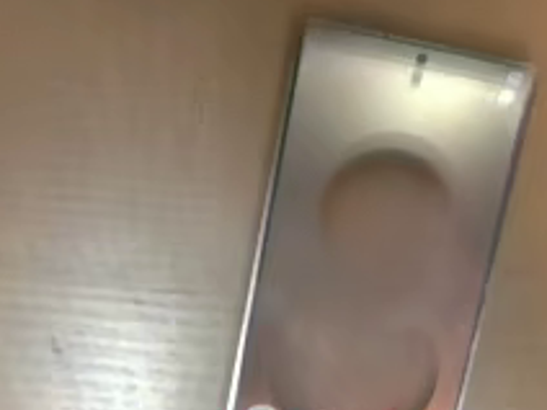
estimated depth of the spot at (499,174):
27.2 centimetres
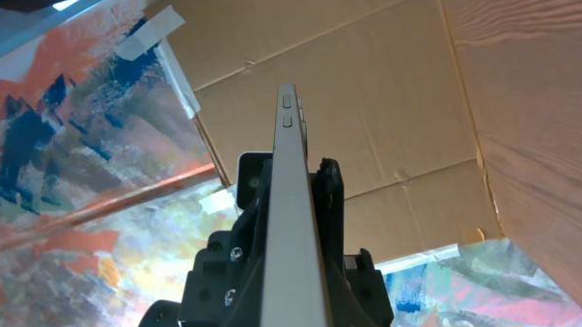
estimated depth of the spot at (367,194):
77.4 centimetres
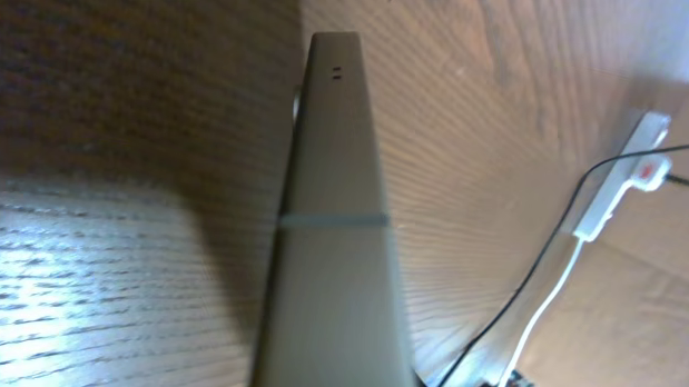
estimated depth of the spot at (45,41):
6.2 centimetres
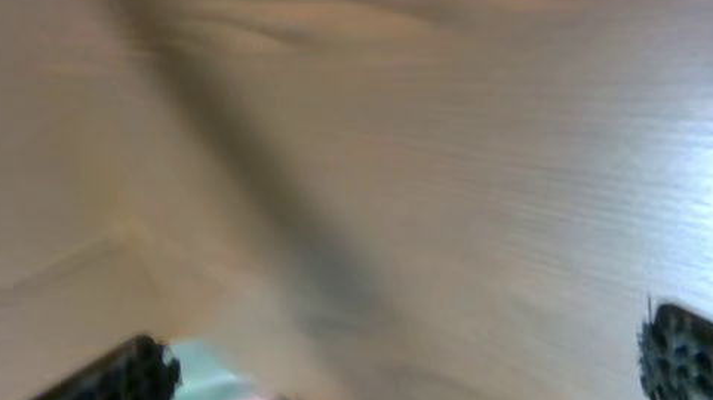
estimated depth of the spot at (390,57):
17.9 centimetres
